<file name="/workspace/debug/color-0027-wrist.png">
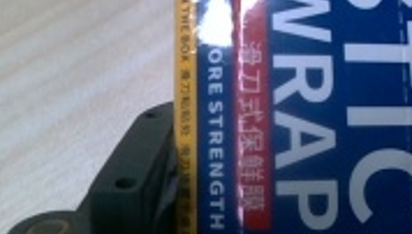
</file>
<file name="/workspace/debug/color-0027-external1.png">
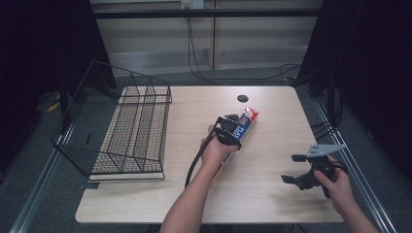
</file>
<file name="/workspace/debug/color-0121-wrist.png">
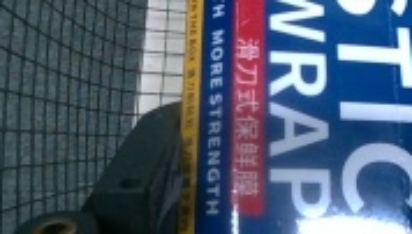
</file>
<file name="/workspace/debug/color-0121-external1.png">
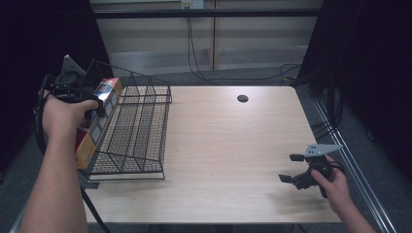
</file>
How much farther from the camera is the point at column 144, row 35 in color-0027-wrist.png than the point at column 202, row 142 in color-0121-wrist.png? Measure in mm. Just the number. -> 54
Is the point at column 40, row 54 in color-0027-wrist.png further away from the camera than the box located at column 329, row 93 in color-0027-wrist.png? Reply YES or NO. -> YES.
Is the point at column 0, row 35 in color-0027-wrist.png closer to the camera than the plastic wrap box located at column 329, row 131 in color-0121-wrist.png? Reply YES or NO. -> NO.
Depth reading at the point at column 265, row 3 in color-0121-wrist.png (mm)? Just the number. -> 89
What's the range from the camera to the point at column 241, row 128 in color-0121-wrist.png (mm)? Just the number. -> 83
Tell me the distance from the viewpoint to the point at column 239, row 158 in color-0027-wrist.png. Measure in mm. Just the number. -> 83
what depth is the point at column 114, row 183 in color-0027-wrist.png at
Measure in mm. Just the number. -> 75
